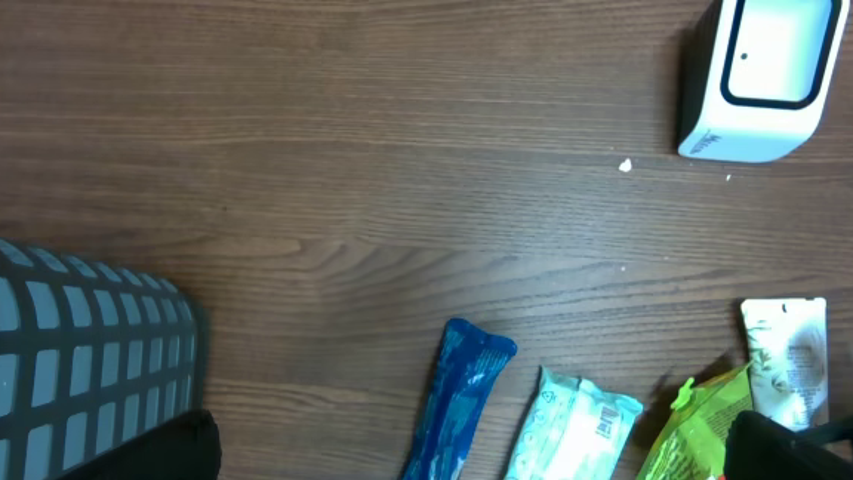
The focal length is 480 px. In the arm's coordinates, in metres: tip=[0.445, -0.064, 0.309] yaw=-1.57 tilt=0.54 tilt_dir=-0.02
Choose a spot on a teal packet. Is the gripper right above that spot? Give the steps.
Teal packet: pixel (579, 420)
Going straight down, the gripper lands at: (459, 342)
Error right in the image ≈ 0.095 m
Error up in the image ≈ -0.059 m
Image right, in the arm's axes = (cos(yaw), sin(yaw)) = (cos(-1.57), sin(-1.57)) = (0.001, -1.000)
Image up, in the arm's axes = (-sin(yaw), cos(yaw)) = (1.000, 0.001)
Move = error right × image right + error up × image up = 0.095 × (0.001, -1.000) + (-0.059) × (1.000, 0.001) = (-0.059, -0.095) m
New position = tip + move = (0.445, -0.064) + (-0.059, -0.095) = (0.386, -0.159) m
Distance to move = √((-0.059)² + (-0.095)²) = 0.112 m
Lined up (within 0.02 m)? 0.112 ≥ 0.02, so no
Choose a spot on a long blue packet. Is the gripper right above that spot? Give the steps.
Long blue packet: pixel (479, 353)
Going straight down, the gripper lands at: (459, 342)
Error right in the image ≈ 0.015 m
Error up in the image ≈ -0.008 m
Image right, in the arm's axes = (cos(yaw), sin(yaw)) = (cos(-1.57), sin(-1.57)) = (0.001, -1.000)
Image up, in the arm's axes = (-sin(yaw), cos(yaw)) = (1.000, 0.001)
Move = error right × image right + error up × image up = 0.015 × (0.001, -1.000) + (-0.008) × (1.000, 0.001) = (-0.008, -0.015) m
New position = tip + move = (0.445, -0.064) + (-0.008, -0.015) = (0.437, -0.079) m
Distance to move = √((-0.008)² + (-0.015)²) = 0.017 m
Lined up (within 0.02 m)? 0.017 < 0.02, so yes
